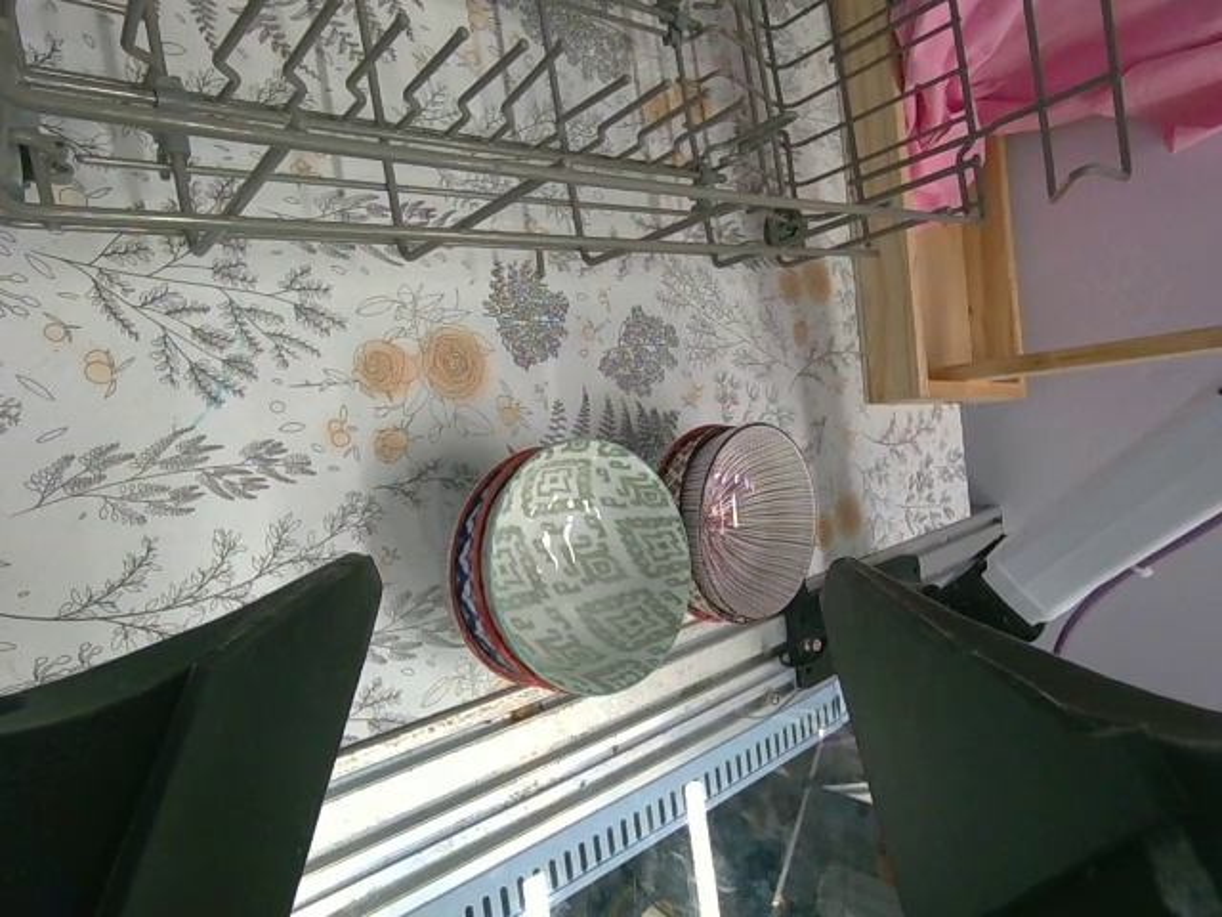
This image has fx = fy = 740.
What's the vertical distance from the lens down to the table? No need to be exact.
It's 36 cm up.
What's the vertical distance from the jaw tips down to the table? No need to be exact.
The tips are 24 cm up.
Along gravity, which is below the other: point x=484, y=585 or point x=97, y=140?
It's point x=97, y=140.
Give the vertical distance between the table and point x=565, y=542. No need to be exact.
It's 4 cm up.
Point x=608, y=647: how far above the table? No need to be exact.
Its height is 7 cm.
